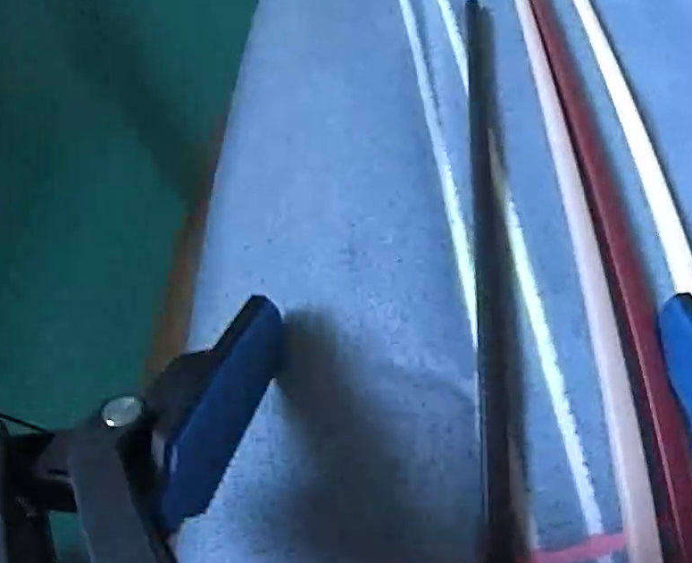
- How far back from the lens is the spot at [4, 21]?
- 13.5 inches
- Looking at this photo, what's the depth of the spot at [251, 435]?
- 4.9 inches
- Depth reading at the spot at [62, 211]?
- 18.0 inches
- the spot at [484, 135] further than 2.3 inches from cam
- Yep
